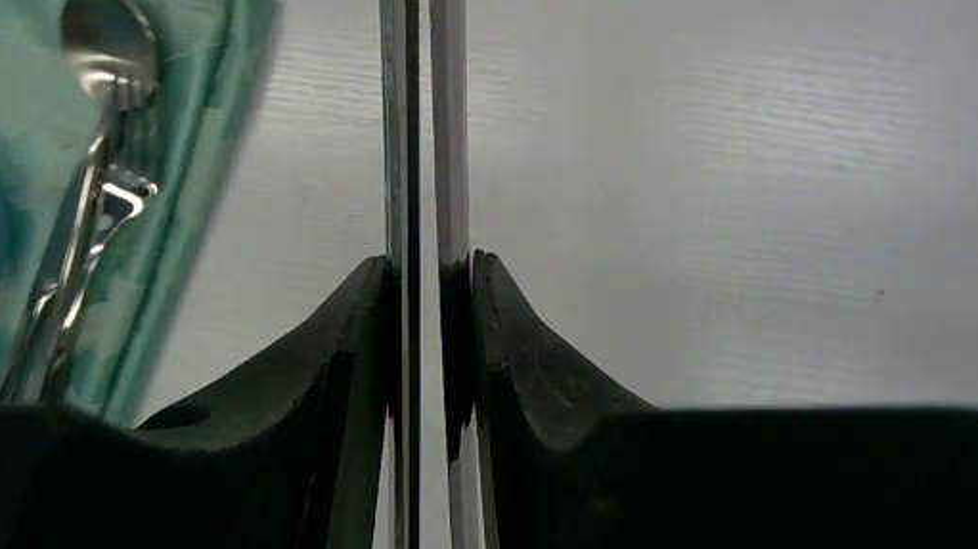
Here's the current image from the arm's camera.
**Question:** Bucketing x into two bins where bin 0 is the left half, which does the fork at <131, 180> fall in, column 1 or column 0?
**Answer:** column 0

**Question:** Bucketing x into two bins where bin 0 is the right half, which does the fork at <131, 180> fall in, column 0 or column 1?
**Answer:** column 1

